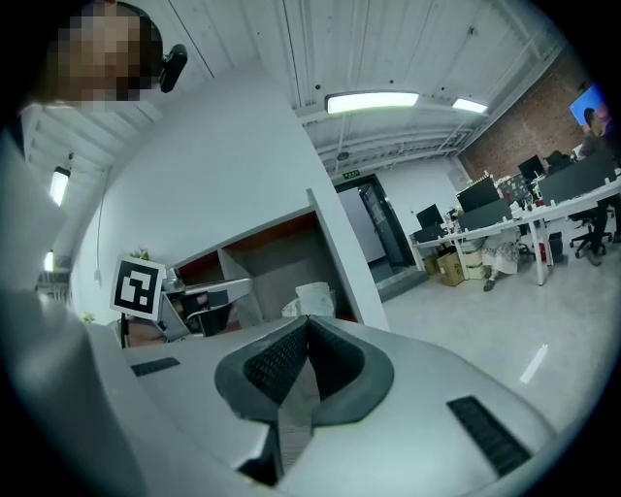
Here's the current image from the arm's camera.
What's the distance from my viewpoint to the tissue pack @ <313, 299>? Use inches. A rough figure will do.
13 inches.

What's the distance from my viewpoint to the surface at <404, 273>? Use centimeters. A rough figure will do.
290 centimeters.

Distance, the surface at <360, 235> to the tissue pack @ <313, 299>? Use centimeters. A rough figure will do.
368 centimeters.

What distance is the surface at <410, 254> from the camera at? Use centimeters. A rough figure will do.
300 centimeters.

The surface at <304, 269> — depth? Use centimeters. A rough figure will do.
44 centimeters.

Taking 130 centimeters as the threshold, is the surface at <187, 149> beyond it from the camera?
No.

